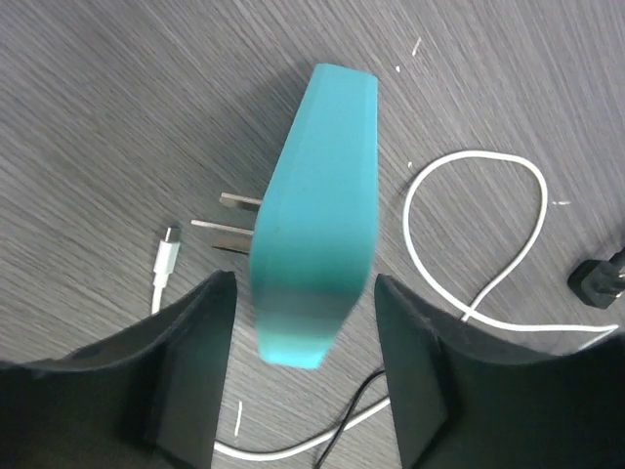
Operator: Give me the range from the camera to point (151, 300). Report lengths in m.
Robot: 0.191 m
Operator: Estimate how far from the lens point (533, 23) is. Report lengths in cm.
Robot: 25.1 cm
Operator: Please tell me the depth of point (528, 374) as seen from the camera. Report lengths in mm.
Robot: 47 mm
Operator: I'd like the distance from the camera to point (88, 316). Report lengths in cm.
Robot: 18.1 cm
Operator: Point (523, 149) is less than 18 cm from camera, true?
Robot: No
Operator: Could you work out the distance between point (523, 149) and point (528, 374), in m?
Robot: 0.273 m
